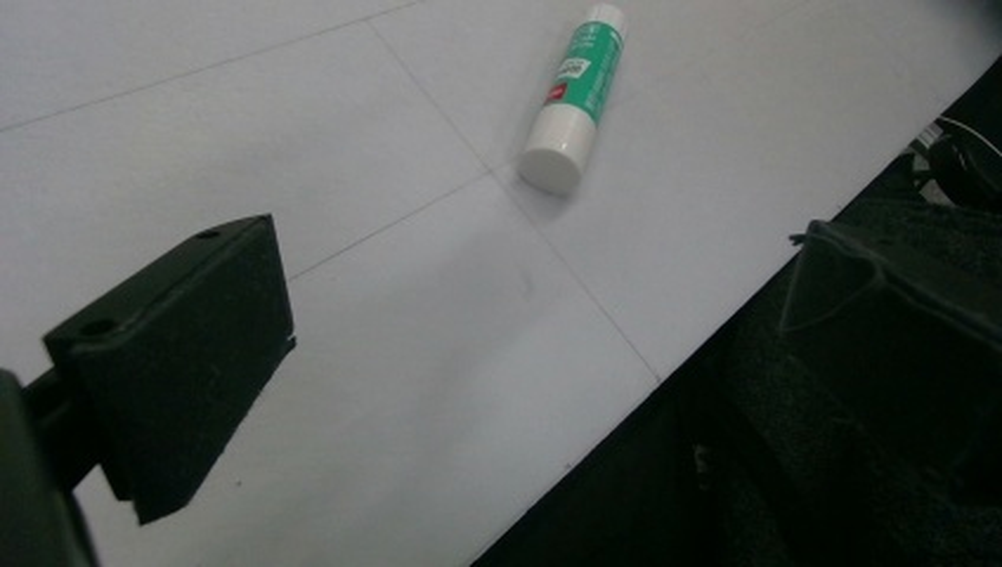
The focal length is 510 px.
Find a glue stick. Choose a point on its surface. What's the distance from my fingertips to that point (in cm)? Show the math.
Where the fingertips would meet: at (523, 261), depth ≈ 10.8 cm
Glue stick: at (561, 138), depth ≈ 19.7 cm
Ahead = object depth − fingertip depth = 19.7 − 10.8 = 8.9 cm
Right of the fingertips ≈ 1.8 cm
Down from the fingertips ≈ -5.1 cm
Total distance = √(ahead² + right² + down²) = √(8.9² + 1.8² + (-5.1)²) = 10.4 cm
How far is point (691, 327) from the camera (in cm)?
20.8
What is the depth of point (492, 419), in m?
0.172
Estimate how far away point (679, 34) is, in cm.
28.1
